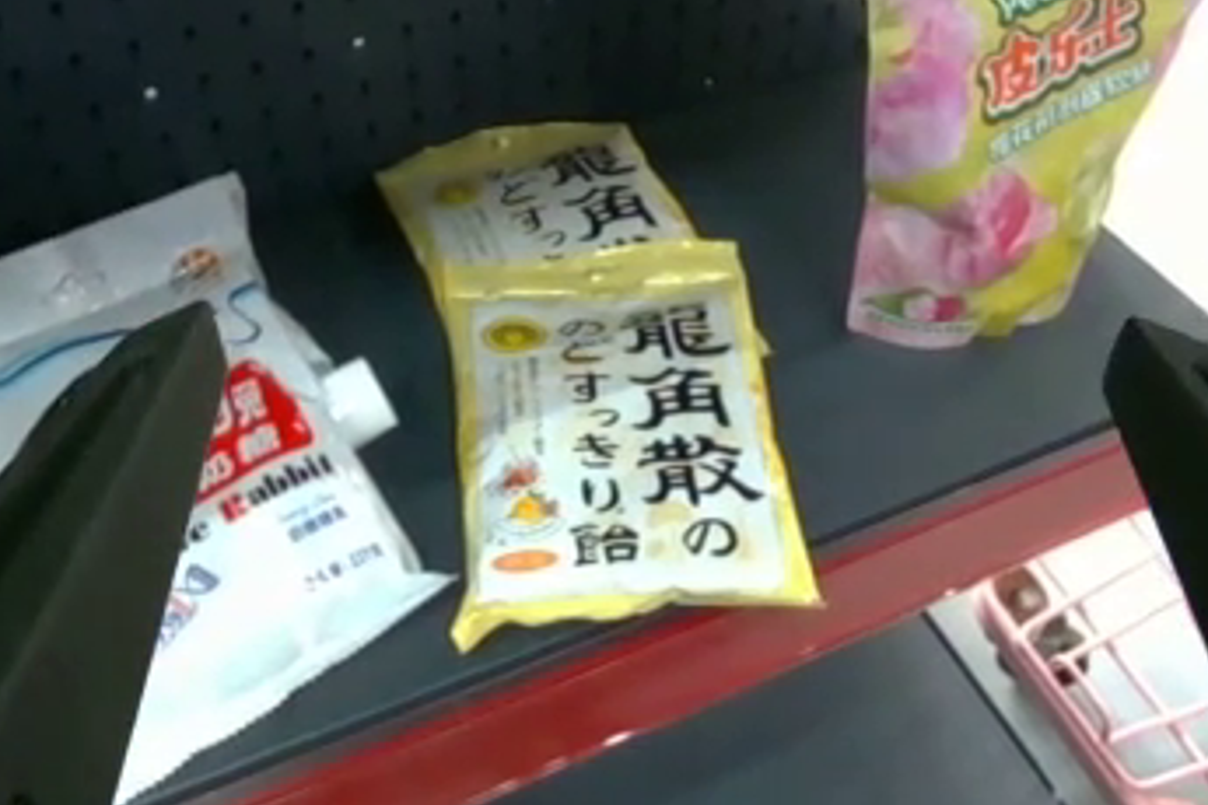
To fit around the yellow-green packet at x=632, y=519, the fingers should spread twelve centimetres.
